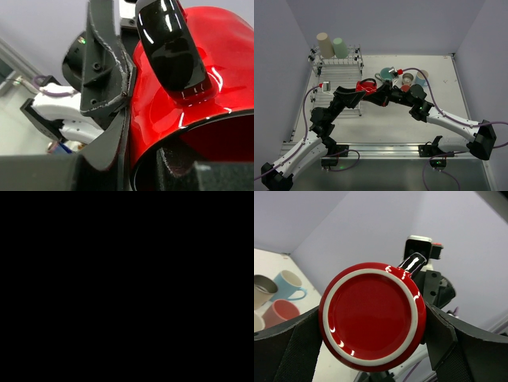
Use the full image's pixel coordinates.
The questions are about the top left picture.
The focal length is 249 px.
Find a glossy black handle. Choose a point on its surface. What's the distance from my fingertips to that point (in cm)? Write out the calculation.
Where the fingertips would meet: pixel (140, 110), depth ≈ 14.9 cm
Glossy black handle: pixel (172, 45), depth ≈ 9.6 cm
Forward = object depth - fingertip depth = 9.6 - 14.9 = -5.3 cm
Right of the fingertips ≈ 1.3 cm
Down from the fingertips ≈ -3.1 cm
Straight-line distance = sqrt(forward^2 + right^2 + down^2) = sqrt((-5.3)^2 + 1.3^2 + (-3.1)^2) = 6.3 cm
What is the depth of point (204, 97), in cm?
9.9
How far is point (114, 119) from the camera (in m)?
0.126
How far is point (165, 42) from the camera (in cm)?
9.6
